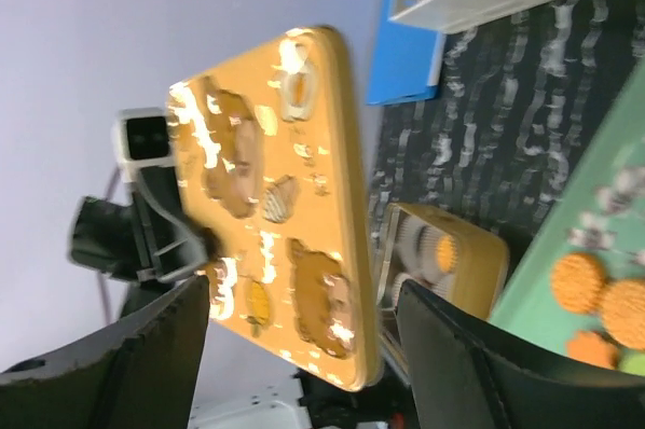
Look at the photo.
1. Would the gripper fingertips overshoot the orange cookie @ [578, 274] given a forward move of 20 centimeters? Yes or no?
yes
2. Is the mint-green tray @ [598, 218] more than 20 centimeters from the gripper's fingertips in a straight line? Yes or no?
yes
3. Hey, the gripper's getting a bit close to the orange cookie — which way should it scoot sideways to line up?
right
